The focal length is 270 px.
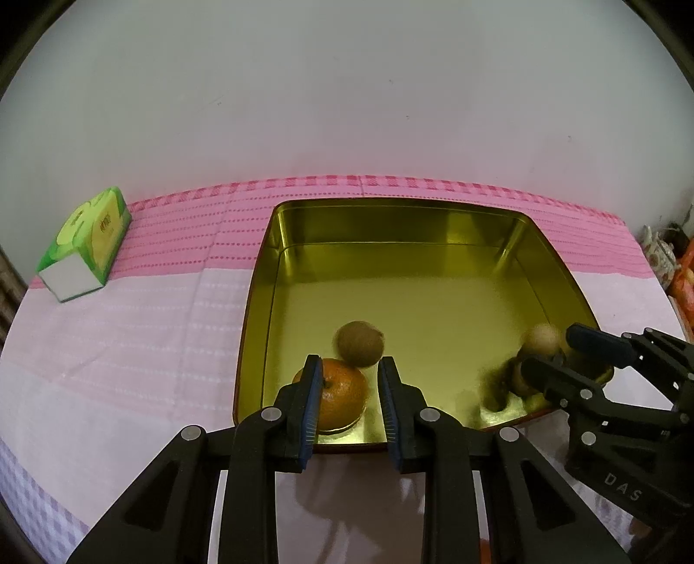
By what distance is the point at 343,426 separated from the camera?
12.6cm

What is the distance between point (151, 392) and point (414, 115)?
37.5 cm

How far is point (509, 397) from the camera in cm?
15.0

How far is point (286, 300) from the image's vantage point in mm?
197

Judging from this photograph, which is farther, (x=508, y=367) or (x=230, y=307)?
(x=230, y=307)

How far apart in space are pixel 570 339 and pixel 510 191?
286mm

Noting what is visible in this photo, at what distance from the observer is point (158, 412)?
0.134 m

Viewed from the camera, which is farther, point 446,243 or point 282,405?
point 446,243

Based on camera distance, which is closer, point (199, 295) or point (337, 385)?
point (337, 385)

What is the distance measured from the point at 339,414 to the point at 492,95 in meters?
0.370

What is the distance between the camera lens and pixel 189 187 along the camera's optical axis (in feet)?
0.999

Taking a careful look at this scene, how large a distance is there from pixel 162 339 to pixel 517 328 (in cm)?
28.4

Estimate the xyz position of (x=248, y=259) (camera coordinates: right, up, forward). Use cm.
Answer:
(-8.8, 2.9, 22.4)

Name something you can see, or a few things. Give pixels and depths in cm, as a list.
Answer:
- brown fruit (360, 345): 13.6 cm
- orange (343, 399): 12.2 cm
- gold tin (391, 226): 22.4 cm

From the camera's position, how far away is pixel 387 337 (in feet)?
0.589

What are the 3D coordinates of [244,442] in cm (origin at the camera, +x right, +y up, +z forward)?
(-2.9, -4.2, 6.2)

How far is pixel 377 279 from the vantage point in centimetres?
21.3

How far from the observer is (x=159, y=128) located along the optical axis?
0.231 m
